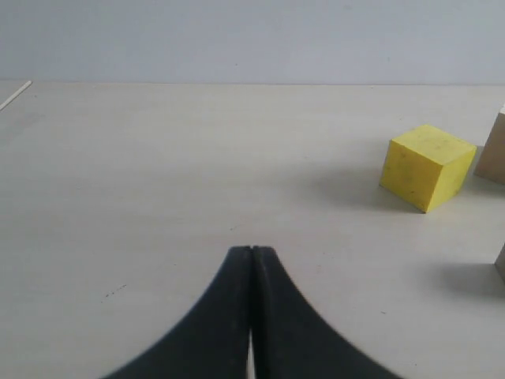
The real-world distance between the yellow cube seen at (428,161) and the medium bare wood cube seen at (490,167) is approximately 11.9 cm.
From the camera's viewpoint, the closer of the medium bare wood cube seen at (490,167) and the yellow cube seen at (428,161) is the yellow cube.
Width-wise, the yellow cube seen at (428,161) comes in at 8.5 cm.
